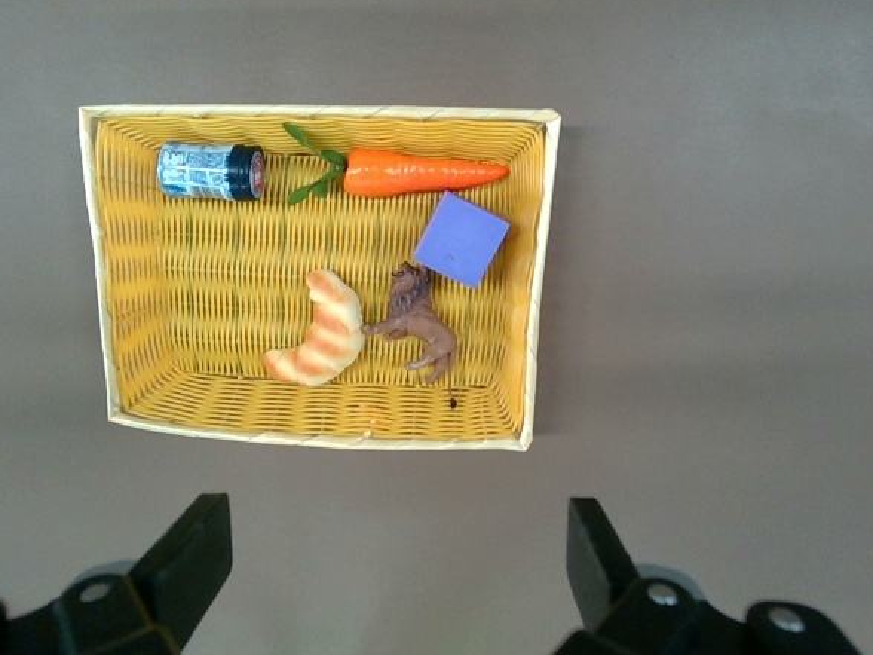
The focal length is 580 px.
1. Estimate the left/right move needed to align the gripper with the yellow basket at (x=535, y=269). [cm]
8.9 cm right
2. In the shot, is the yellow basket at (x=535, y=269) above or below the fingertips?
above
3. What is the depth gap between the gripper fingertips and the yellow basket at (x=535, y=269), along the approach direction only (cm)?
31.5 cm
